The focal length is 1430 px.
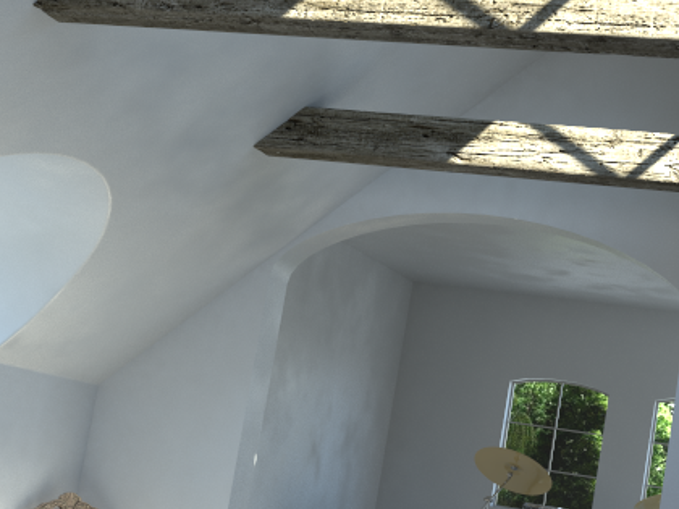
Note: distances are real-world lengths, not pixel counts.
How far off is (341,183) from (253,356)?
1.18m

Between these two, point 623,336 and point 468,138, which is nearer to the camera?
point 468,138

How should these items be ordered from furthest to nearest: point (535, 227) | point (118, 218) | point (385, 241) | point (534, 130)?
point (385, 241) > point (535, 227) > point (118, 218) > point (534, 130)

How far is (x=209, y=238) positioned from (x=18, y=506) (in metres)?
1.91

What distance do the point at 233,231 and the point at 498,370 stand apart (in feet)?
18.9

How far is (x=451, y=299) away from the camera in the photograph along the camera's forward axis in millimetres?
13740

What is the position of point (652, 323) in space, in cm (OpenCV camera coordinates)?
(287, 63, 1296)

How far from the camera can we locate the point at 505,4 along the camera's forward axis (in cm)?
497

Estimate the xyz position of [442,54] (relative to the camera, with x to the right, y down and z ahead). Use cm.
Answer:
(55, -107, 772)

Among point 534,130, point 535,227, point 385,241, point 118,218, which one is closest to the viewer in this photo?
point 534,130

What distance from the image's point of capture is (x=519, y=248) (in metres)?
11.1

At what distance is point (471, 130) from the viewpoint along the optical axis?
706 cm

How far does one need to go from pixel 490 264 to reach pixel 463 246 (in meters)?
0.70

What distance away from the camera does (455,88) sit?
8123 mm

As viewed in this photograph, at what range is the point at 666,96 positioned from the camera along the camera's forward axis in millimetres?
8022

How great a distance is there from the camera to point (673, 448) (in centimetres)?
636

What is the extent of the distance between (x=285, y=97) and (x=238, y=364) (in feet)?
6.73

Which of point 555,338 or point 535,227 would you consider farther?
point 555,338

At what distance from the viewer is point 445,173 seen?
8.43m

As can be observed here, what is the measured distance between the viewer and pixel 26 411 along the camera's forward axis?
8344 mm

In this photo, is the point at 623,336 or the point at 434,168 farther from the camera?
the point at 623,336

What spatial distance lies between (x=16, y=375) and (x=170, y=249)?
116cm

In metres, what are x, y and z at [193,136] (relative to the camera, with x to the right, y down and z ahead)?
(-0.71, -0.57, 7.12)
